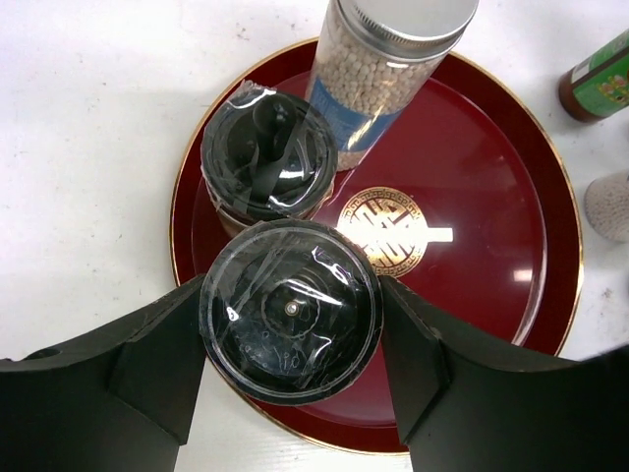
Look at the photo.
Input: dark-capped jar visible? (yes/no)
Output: Yes
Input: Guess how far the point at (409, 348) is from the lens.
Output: Approximately 9.9 centimeters.
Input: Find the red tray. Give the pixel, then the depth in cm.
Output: (491, 246), 30.2 centimeters
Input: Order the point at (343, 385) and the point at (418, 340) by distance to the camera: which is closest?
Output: The point at (418, 340) is the nearer one.
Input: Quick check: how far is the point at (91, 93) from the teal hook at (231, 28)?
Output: I can't spot any teal hook.
